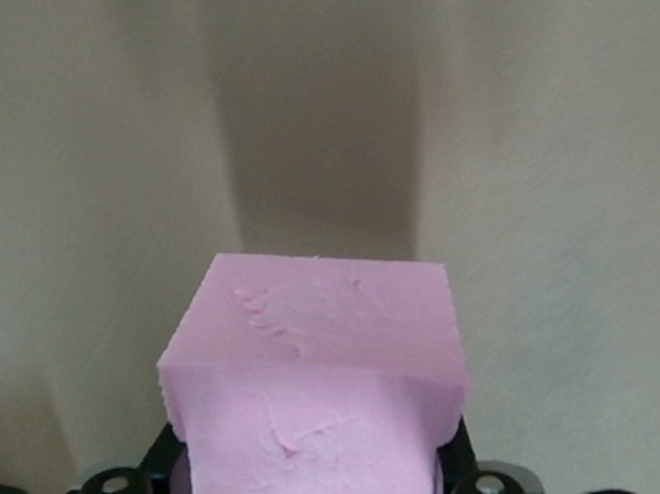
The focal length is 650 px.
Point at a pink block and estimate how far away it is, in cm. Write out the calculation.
Pixel: (312, 370)
Endpoints: (175, 427), (454, 427)
Size in the image = 454 − 175 = 279 px
Real size ≈ 5.6 cm
Depth = focal length × real size ÷ size in the image = 650 × 5.6 ÷ 279 = 13.0 cm
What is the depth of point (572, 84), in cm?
20.8
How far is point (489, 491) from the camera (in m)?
0.114
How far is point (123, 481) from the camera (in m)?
0.115
